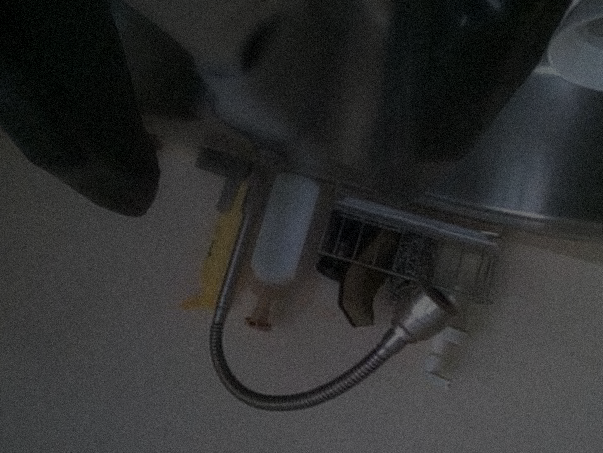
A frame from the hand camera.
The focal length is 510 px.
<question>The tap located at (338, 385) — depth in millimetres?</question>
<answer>426 mm</answer>
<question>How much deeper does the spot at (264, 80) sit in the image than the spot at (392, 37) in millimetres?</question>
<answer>313 mm</answer>
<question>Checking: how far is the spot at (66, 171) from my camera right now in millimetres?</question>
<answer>76 mm</answer>
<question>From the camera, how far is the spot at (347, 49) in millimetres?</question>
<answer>499 mm</answer>
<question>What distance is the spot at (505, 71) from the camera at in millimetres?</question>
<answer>59 mm</answer>
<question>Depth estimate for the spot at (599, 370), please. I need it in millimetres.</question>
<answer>587 mm</answer>
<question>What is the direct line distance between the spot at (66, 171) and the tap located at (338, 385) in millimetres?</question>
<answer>384 mm</answer>
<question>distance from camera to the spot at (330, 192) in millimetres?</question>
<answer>617 mm</answer>
